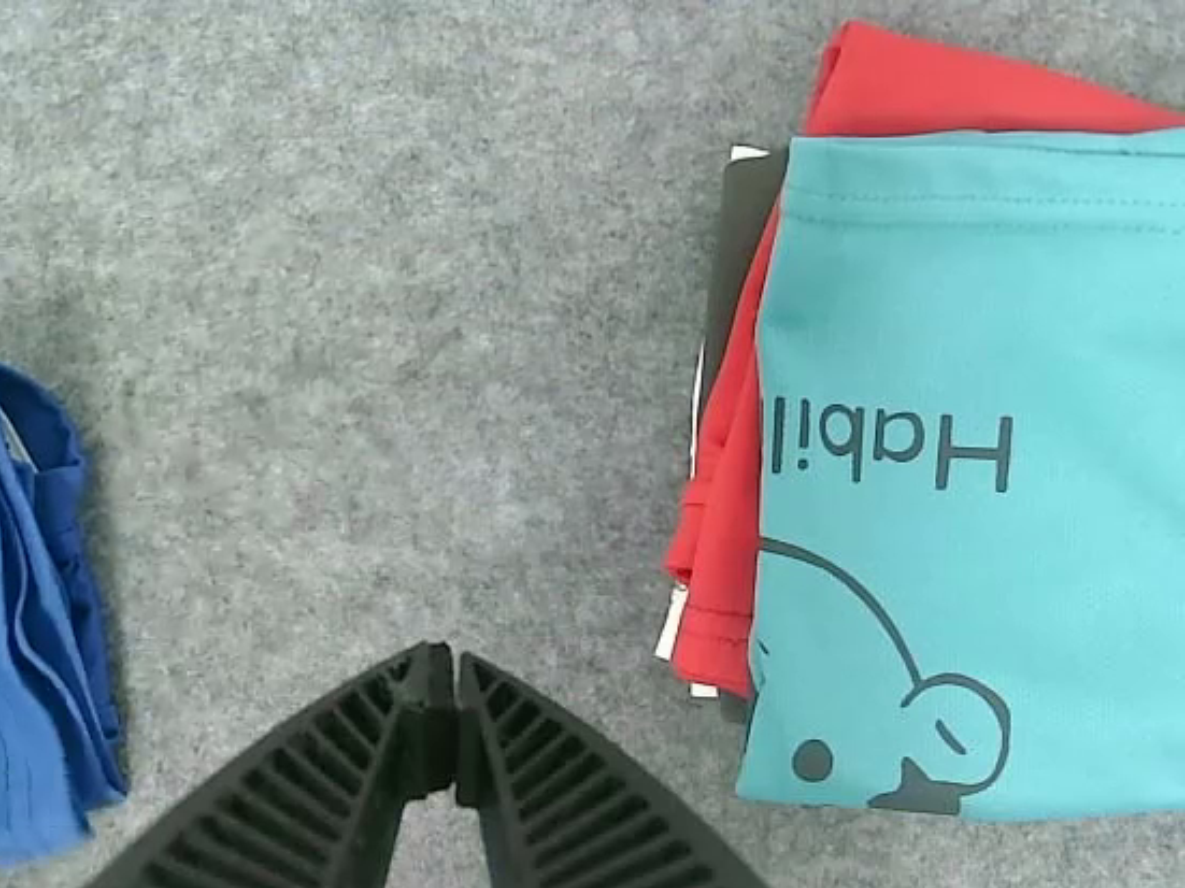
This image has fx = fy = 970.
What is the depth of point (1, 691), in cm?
28.0
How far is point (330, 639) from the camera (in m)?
0.302
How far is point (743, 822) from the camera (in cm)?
29.7
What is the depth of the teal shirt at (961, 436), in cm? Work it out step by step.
True span ≈ 16.0 cm
Edges: (961, 134), (961, 813)
Span in the image = 813 − 134 = 679 px
Distance = focal length × true span ÷ span in the image = 970 × 16.0 ÷ 679 = 22.9 cm
